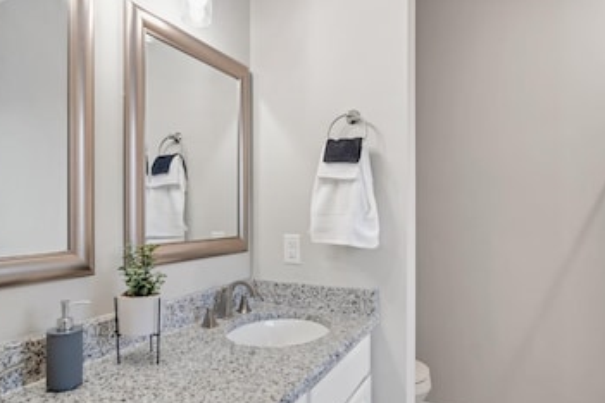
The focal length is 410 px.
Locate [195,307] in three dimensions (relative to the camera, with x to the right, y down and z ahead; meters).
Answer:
(-0.39, 0.39, 1.45)

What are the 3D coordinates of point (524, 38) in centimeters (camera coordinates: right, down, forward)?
(122, -90, 240)

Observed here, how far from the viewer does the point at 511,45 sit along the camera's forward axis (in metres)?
2.43

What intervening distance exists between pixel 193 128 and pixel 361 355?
1.04 metres

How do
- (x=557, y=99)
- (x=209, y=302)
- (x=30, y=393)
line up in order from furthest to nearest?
(x=557, y=99) → (x=209, y=302) → (x=30, y=393)

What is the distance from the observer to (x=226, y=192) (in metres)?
1.68

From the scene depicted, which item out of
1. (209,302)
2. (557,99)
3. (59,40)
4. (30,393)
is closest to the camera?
(30,393)

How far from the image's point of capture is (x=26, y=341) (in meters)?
0.88

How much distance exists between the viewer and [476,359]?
246 cm

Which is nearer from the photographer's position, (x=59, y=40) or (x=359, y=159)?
(x=59, y=40)

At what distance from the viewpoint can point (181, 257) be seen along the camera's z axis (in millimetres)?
1407

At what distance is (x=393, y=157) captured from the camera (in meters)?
1.60

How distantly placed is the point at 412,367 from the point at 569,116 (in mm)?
1619

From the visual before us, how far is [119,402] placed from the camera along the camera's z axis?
2.72ft

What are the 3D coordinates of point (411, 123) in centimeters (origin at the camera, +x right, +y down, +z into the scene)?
(41, -30, 162)

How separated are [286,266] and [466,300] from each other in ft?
4.26

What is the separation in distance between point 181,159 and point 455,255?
1.79 meters

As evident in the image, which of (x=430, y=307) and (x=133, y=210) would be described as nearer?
(x=133, y=210)

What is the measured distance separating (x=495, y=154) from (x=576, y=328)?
1.02 meters

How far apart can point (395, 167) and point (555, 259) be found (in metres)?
1.31

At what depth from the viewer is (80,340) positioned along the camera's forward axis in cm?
89

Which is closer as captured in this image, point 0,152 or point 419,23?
point 0,152

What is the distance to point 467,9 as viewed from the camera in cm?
254
